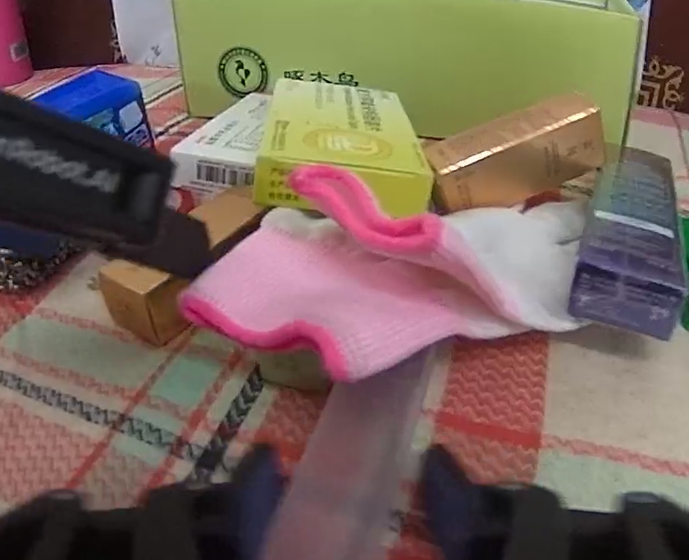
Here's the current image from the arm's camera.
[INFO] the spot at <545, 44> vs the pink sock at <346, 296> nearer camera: The pink sock at <346, 296>
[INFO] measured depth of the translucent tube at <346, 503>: 0.128 m
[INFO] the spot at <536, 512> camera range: 0.084 m
